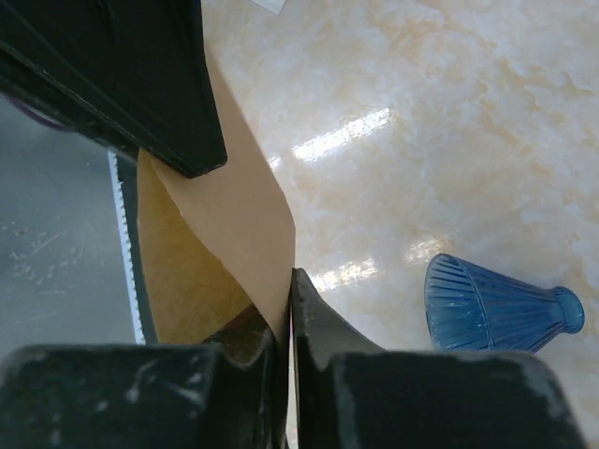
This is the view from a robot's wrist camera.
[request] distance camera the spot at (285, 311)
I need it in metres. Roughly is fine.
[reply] It's roughly 0.10 metres from the lens.
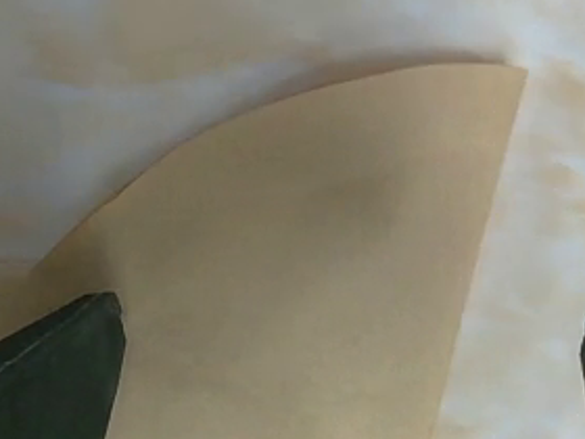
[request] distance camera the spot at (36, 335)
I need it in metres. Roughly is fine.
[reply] It's roughly 0.12 metres from the lens.
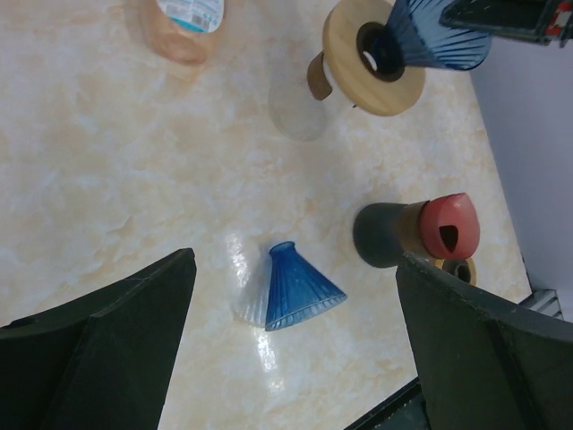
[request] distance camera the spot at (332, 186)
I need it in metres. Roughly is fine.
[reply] It's roughly 0.47 metres from the lens.
